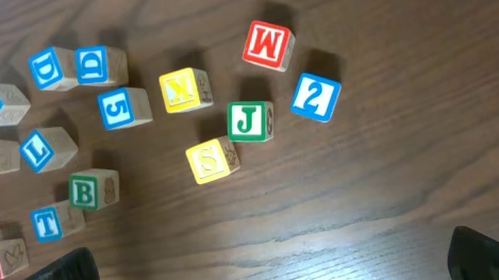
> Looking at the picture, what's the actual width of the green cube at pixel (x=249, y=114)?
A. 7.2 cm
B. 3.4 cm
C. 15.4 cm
B
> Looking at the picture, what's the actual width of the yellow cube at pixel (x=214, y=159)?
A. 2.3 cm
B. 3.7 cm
B
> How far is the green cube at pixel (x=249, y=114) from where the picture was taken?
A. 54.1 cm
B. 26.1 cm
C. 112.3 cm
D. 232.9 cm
B
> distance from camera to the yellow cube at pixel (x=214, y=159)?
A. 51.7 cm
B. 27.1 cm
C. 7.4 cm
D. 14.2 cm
B
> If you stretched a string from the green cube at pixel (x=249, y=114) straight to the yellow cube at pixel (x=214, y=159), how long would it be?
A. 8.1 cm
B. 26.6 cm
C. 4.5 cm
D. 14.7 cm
C
